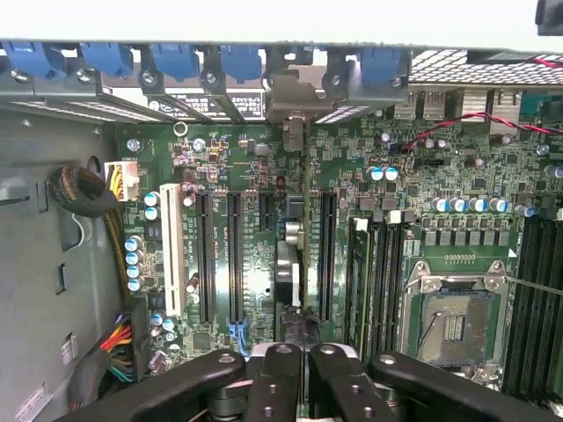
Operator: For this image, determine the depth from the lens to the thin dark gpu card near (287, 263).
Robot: Looks like 17.2 centimetres.
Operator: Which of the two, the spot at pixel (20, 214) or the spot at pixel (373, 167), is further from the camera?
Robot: The more distant is the spot at pixel (373, 167).
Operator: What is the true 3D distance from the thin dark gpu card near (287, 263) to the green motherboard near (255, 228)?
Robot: I get 6.5 centimetres.
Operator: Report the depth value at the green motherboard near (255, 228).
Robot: 23.2 centimetres.
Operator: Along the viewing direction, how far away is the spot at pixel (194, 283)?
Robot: I'd estimate 23.2 centimetres.
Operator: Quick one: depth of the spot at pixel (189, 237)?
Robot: Close to 23.0 centimetres.
